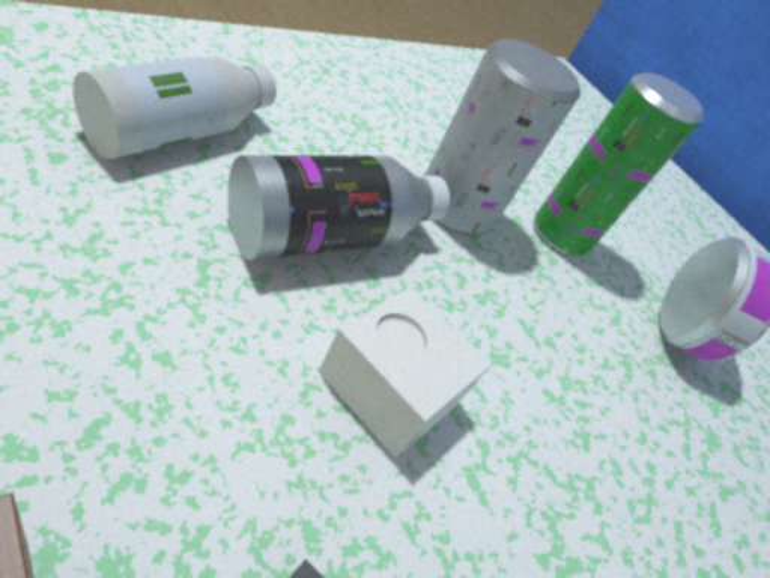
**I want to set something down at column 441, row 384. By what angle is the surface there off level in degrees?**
0

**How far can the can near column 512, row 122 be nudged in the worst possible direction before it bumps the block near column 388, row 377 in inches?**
4

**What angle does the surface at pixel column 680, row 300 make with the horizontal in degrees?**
90

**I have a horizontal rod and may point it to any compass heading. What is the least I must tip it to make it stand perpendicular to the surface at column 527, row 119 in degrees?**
0

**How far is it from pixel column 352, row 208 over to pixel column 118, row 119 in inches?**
5

